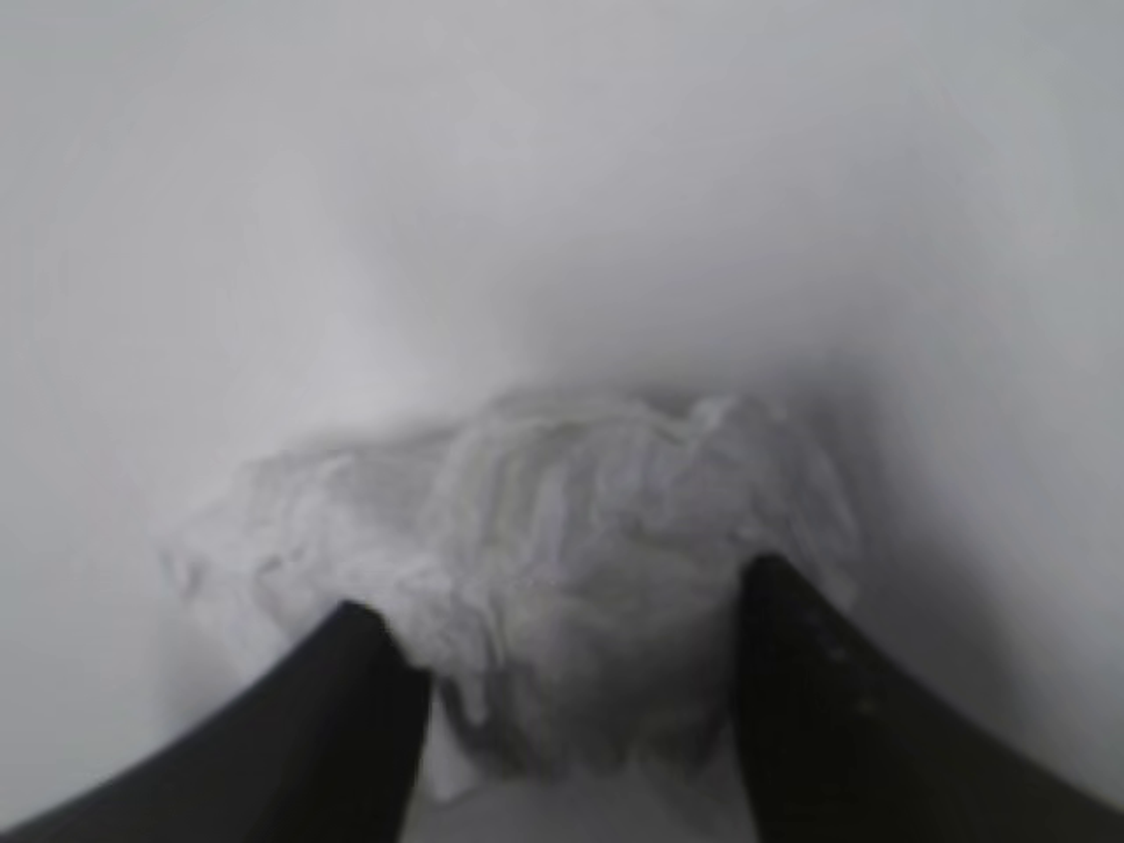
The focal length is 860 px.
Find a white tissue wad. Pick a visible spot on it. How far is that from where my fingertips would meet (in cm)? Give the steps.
Where the fingertips would meet: at (581, 647), depth ≈ 12.0 cm
White tissue wad: at (548, 552), depth ≈ 9.9 cm
Ahead = object depth − fingertip depth = 9.9 − 12.0 = -2.1 cm
Right of the fingertips ≈ -0.4 cm
Down from the fingertips ≈ -1.7 cm
Total distance = √(ahead² + right² + down²) = √((-2.1)² + (-0.4)² + (-1.7)²) = 2.7 cm
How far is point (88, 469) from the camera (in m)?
0.133
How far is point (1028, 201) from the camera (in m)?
0.120
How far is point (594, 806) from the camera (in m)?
0.130
